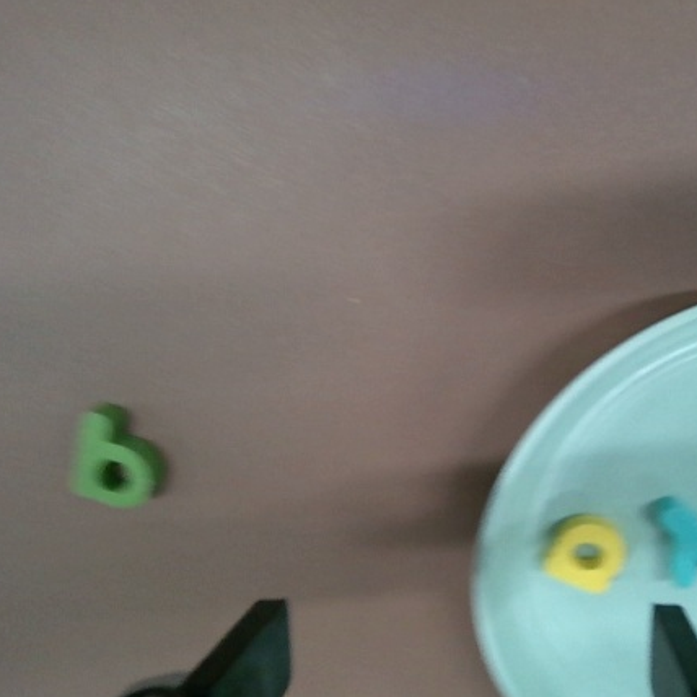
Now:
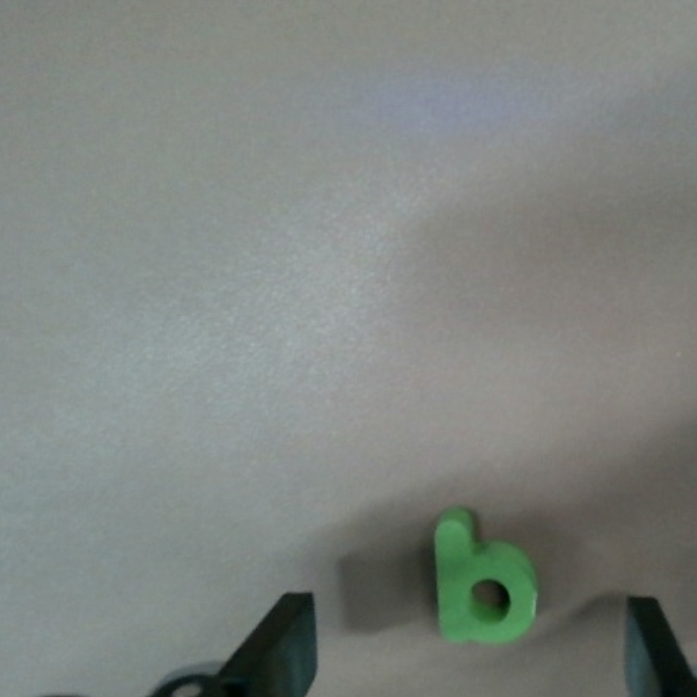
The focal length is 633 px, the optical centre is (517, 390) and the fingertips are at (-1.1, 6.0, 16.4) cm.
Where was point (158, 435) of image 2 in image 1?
out of view
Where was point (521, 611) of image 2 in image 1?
[139, 490]
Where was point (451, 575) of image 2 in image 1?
[86, 451]
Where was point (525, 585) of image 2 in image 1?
[147, 473]
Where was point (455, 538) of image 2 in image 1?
[96, 426]
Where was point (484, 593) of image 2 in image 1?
[112, 470]
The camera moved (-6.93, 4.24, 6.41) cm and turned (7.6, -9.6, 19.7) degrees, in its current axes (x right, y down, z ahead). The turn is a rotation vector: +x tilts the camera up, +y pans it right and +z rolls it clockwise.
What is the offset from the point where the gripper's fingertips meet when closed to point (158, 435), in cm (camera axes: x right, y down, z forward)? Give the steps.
Same point in image 1: out of view, so can't triangulate
Estimated depth ≈ 15.7 cm
Right of the camera = (x - centre x) · depth / focal length = (158 - 517) · 15.7 / 633 = -8.9 cm
Down from the camera = (y - centre y) · depth / focal length = (435 - 390) · 15.7 / 633 = 1.1 cm
Offset = (right, down, depth) - fingertips = (-8.9, 1.1, 15.7) - (-1.1, 6.0, 16.4) = (-7.8, -4.9, -0.7) cm
Between the fingers? no
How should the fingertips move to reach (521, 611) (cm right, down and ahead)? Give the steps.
Same point in image 1: (139, 490)
Lens distortion: small
With the camera's turn undone = (139, 490) rotated by (-7.6, 9.6, -19.7) degrees = (323, 667)
Shift in x = 323 - 521 = -198 px
Pixels from centre = 323 - 517 = -194 px
Depth = (focal length · move right - pixels from centre · move ahead) / shift = (633 · (-6.93) - (-194) · 6.41) / (-198) = (-4386.69 - (-1243.54)) / (-198) = -3143.15 / (-198) = 15.9 cm
Right of the camera = (x - centre x) · depth / focal length = (521 - 517) · 15.9 / 633 = 0.1 cm
Down from the camera = (y - centre y) · depth / focal length = (611 - 390) · 15.9 / 633 = 5.6 cm
Offset = (right, down, depth) - fingertips = (0.1, 5.6, 15.9) - (-1.1, 6.0, 16.4) = (1.2, -0.4, -0.5) cm
Between the fingers? yes
